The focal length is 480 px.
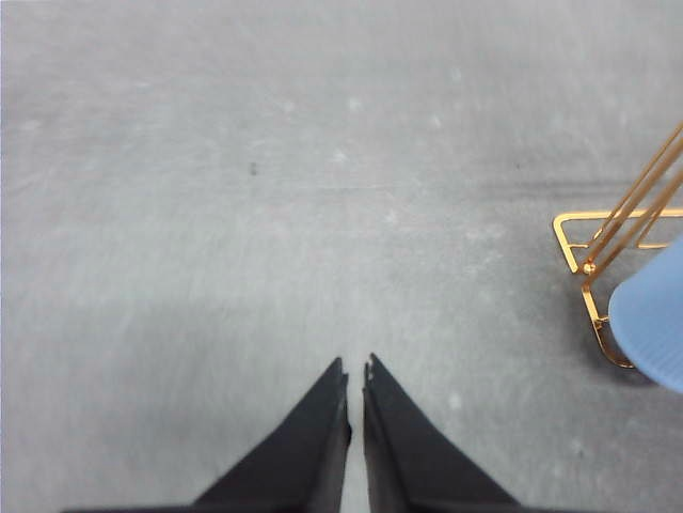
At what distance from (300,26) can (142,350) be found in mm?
399

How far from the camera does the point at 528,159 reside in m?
0.440

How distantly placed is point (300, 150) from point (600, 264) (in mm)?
264

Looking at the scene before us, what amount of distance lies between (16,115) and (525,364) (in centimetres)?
49.6

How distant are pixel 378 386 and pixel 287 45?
0.500 metres

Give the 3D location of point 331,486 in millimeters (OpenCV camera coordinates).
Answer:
(-4, 42, 90)

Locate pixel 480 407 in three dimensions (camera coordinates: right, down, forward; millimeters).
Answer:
(81, 98, 314)

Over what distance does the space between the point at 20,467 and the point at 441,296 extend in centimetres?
28.7

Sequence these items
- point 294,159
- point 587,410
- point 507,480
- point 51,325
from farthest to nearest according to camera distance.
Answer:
point 294,159 > point 51,325 > point 587,410 > point 507,480

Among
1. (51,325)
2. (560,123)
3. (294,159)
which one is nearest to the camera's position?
(51,325)

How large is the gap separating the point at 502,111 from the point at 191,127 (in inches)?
11.72

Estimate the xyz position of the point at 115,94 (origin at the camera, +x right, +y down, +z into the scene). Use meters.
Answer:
(-0.234, -0.157, 0.476)

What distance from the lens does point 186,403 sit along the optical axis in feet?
1.016

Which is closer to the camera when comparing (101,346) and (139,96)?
(101,346)

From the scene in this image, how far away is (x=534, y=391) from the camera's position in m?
0.321

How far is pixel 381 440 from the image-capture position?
8.6cm

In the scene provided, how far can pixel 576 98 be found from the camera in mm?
490

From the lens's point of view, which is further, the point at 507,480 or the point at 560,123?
the point at 560,123

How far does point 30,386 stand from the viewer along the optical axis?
0.313 m

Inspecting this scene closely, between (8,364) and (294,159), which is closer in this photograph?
(8,364)

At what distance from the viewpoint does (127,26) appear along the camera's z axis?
21.32 inches

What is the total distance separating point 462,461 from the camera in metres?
0.080

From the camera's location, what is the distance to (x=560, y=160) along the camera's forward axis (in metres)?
0.440
